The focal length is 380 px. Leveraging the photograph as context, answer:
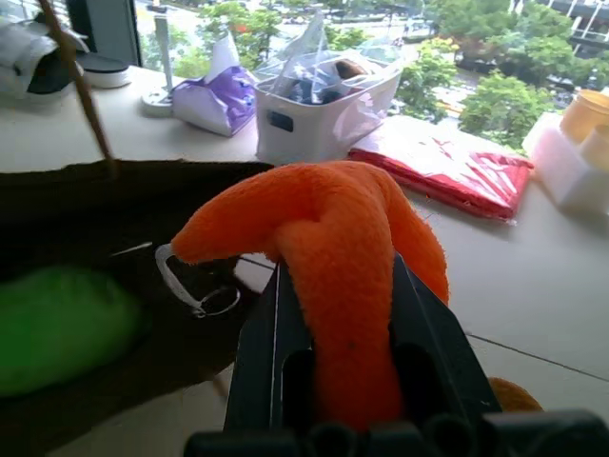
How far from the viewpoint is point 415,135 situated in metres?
0.519

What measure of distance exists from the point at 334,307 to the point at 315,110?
39.6cm

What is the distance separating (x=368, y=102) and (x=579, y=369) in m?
0.388

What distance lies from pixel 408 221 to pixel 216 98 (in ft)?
1.531

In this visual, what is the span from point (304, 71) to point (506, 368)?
375 mm

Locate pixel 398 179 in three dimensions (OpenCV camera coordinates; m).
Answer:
(0.120, -0.060, 0.456)

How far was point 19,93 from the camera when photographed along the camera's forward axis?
1.738 ft

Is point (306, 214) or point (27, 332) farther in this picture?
point (27, 332)

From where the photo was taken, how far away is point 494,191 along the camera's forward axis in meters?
0.448

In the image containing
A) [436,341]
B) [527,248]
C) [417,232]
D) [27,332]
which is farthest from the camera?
[527,248]

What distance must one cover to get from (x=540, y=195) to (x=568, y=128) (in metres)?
0.091

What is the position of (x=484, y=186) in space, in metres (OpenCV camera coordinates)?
(0.222, -0.052, 0.449)

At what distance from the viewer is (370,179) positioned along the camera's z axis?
9.5cm

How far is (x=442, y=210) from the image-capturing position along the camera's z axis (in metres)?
0.441

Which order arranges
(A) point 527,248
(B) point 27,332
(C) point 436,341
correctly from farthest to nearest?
(A) point 527,248 > (B) point 27,332 > (C) point 436,341

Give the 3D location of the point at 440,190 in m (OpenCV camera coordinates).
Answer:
(0.164, -0.045, 0.438)

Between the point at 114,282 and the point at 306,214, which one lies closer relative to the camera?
the point at 306,214

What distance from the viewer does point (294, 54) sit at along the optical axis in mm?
454

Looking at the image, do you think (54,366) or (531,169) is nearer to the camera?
(54,366)

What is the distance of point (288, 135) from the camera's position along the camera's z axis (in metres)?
0.448

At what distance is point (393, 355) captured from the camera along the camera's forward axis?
6.2cm

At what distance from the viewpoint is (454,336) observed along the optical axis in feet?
0.205

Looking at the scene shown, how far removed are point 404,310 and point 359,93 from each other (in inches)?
18.29
